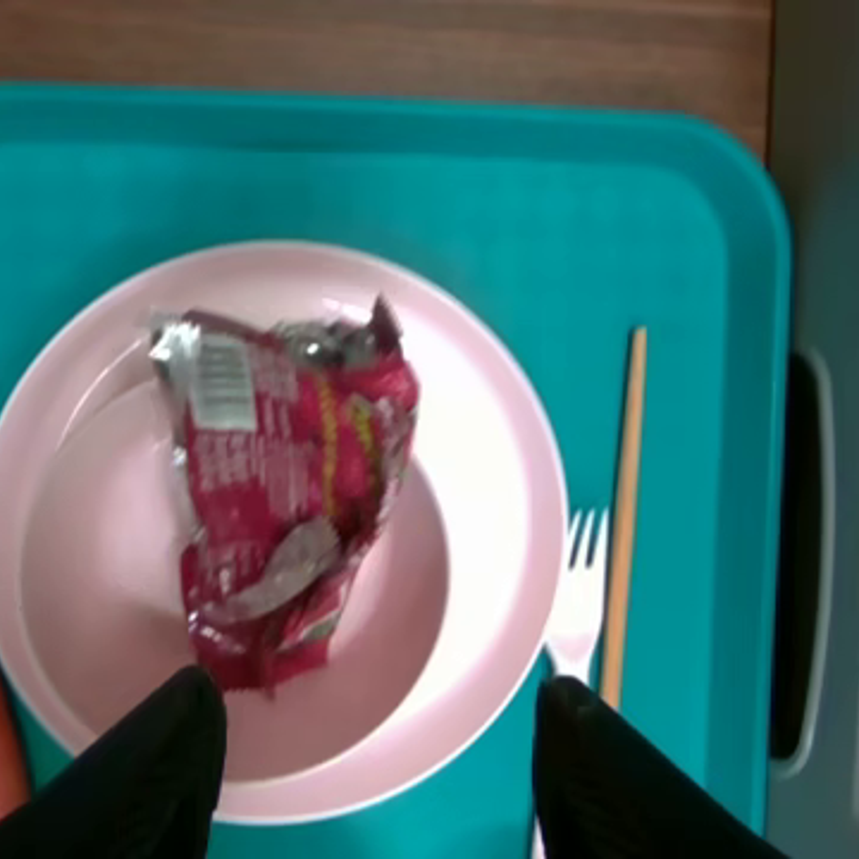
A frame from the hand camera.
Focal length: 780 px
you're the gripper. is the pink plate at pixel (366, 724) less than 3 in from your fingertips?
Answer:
no
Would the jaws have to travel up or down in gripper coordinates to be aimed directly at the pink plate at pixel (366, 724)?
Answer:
down
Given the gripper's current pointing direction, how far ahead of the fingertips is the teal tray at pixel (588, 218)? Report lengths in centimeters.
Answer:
about 20.5 cm
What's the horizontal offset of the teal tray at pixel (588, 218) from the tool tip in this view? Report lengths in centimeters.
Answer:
right 7.2 cm
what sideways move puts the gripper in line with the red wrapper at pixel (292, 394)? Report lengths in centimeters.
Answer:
left 2.2 cm
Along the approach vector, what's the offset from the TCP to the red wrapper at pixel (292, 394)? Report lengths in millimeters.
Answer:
about 110 mm
